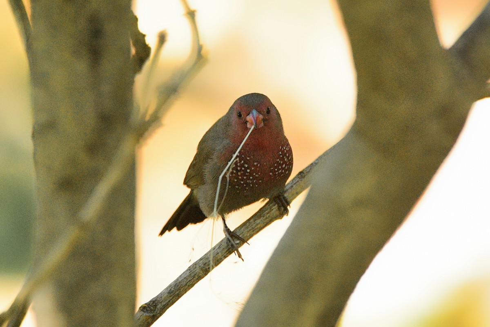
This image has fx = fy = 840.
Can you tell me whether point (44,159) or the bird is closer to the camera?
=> Point (44,159).
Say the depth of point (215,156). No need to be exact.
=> Roughly 0.43 metres.
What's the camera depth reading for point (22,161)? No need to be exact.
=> Roughly 0.59 metres.
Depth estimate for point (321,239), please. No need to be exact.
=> Roughly 0.24 metres.
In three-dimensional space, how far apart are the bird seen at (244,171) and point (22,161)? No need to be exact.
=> Roughly 0.24 metres.
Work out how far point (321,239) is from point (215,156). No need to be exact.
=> Roughly 0.20 metres.
